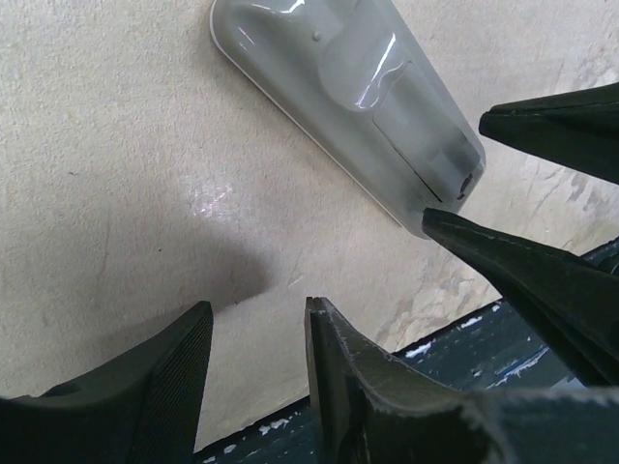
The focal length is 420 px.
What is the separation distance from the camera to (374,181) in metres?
0.155

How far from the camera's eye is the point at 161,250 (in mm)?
132

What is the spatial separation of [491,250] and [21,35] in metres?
0.136

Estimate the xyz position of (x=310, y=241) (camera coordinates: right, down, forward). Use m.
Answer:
(0.000, 0.004, 0.167)

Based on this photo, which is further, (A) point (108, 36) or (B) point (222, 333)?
(B) point (222, 333)

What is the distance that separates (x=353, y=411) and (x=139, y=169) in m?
0.091

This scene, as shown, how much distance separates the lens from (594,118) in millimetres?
125

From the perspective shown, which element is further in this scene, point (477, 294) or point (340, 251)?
point (477, 294)

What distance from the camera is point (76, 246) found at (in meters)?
0.117

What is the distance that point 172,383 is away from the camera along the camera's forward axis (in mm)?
86

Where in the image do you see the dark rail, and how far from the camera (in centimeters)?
(488, 358), 28.4 centimeters

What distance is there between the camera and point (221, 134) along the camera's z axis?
13.2 cm

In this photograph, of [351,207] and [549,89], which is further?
[549,89]

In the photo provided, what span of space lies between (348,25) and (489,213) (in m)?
0.153

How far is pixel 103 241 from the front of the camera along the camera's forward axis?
0.397ft

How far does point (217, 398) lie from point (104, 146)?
0.107m

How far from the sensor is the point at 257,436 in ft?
0.599

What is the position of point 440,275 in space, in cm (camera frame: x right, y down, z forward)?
(7.0, 2.3, 22.7)
